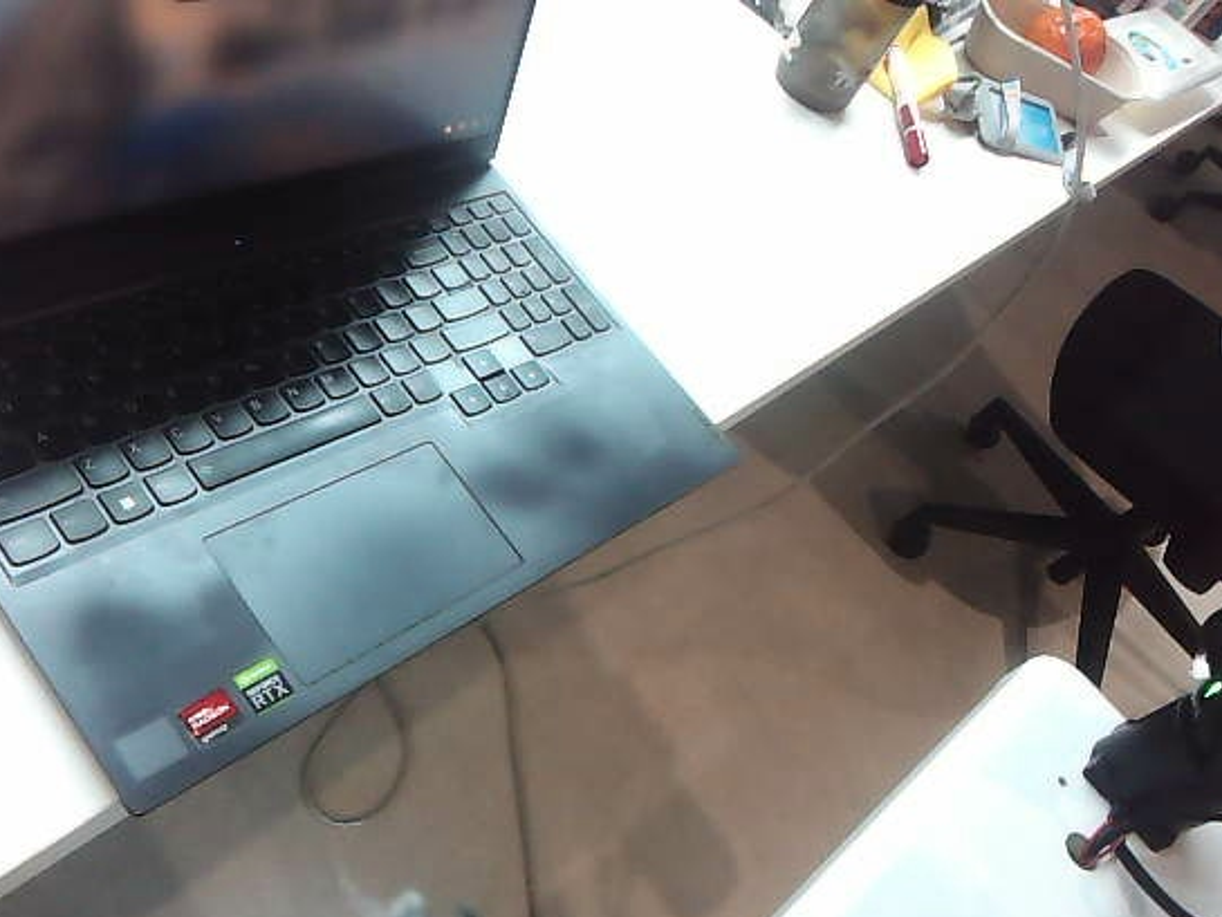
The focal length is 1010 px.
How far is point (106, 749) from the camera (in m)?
0.362
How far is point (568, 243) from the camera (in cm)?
62.9
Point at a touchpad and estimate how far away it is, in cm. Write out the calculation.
Location: (371, 554)
Opposite edges: (326, 486), (406, 629)
Apparent span = √((406 − 326)² + (629 − 486)²) = 164 px
Real span ≈ 7.5 cm
Depth = focal length × real span / apparent span = 1010 × 7.5 / 164 = 46.2 cm
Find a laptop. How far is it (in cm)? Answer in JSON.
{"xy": [196, 315], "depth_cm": 47.2}
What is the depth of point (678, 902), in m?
1.258
